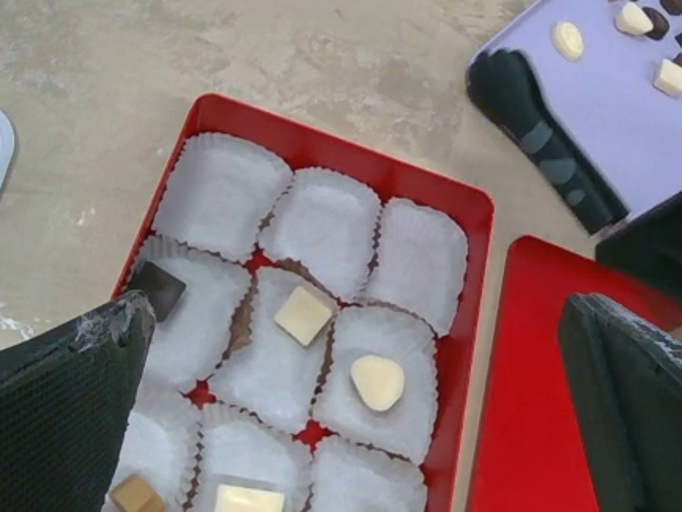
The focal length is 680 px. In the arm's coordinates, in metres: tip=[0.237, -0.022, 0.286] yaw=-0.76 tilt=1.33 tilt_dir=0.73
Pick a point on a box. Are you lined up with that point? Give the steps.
Box: pixel (304, 147)
Where the gripper would land if lowered straight down: (232, 454)
Offset right in the image ≈ 0.021 m
Offset up in the image ≈ 0.185 m
Image right, in the arm's axes = (cos(yaw), sin(yaw)) = (cos(-0.76), sin(-0.76)) = (0.725, -0.689)
Image up, in the arm's axes = (-sin(yaw), cos(yaw)) = (0.689, 0.725)
Move = offset right × image right + offset up × image up = 0.021 × (0.725, -0.689) + 0.185 × (0.689, 0.725) = (0.143, 0.120) m
Target = tip + move = (0.237, -0.022) + (0.143, 0.120) = (0.380, 0.098) m
Length of the move = √(0.143² + 0.120²) = 0.187 m
Lined up (within 0.02 m)? 0.187 ≥ 0.02, so no
